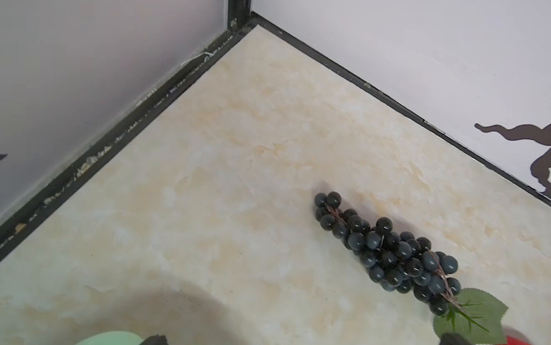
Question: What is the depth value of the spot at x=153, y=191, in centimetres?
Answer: 33.3 cm

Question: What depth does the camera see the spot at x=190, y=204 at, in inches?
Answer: 13.1 in

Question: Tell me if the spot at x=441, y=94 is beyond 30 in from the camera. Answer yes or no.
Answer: no

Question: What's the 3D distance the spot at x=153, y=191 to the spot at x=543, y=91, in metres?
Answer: 0.557 m

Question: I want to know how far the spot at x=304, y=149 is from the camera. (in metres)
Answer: 0.402 m

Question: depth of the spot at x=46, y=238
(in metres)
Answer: 0.292 m

